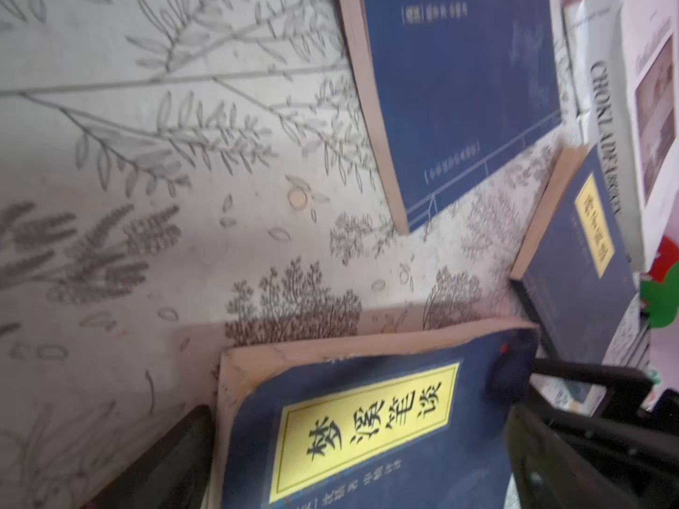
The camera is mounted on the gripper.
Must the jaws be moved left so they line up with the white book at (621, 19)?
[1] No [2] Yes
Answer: 1
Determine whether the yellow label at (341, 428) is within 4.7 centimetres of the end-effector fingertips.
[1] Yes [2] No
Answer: 1
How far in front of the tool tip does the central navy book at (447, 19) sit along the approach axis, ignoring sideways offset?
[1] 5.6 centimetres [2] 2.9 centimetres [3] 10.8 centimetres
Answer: 3
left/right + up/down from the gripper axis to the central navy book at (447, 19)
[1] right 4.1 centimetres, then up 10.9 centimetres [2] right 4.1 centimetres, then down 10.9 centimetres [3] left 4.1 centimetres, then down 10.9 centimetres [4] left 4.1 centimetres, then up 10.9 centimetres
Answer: 1
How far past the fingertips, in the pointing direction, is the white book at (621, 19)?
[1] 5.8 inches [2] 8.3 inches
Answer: 2
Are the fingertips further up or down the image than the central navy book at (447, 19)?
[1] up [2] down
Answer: 2
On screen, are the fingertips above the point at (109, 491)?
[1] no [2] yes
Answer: 2
